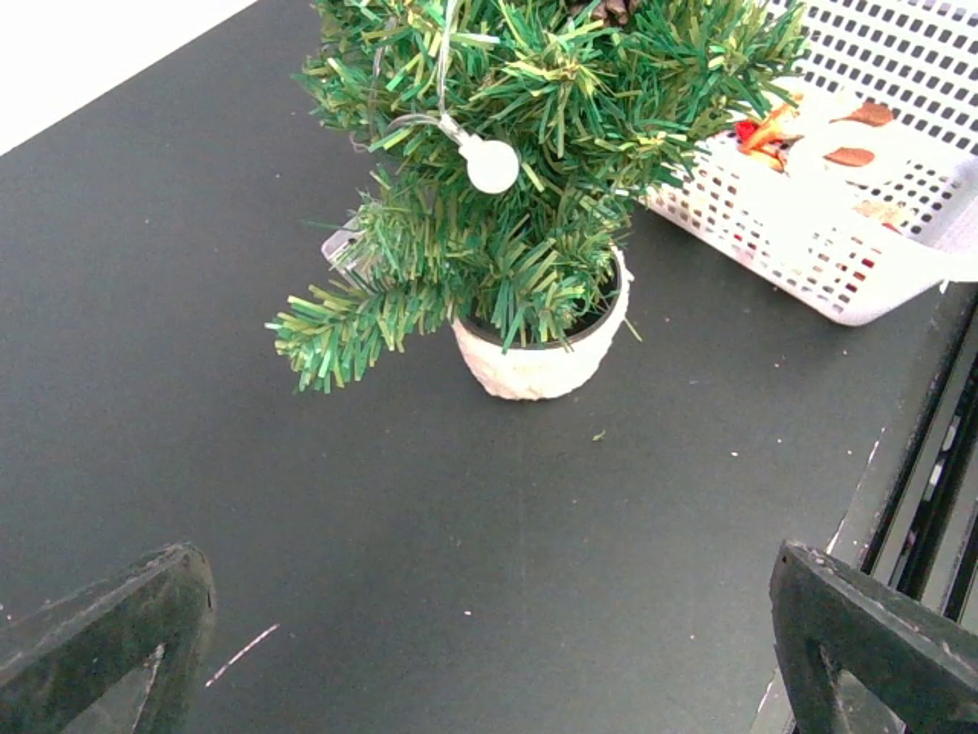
the white bulb vs the white basket nearer camera: white bulb
grip width for the white bulb (mm): 16
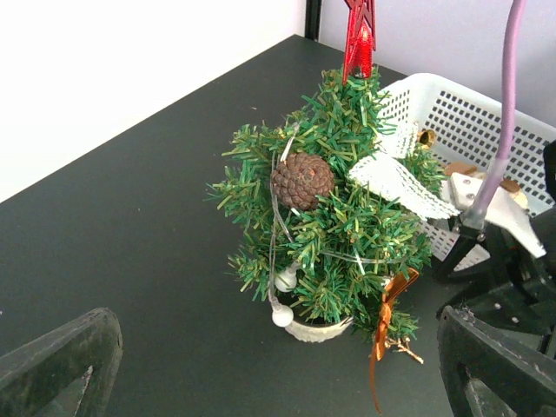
the white basket seen at (464, 117) vs the pine cone nearer camera: pine cone
grip width for the pine cone (mm): 37
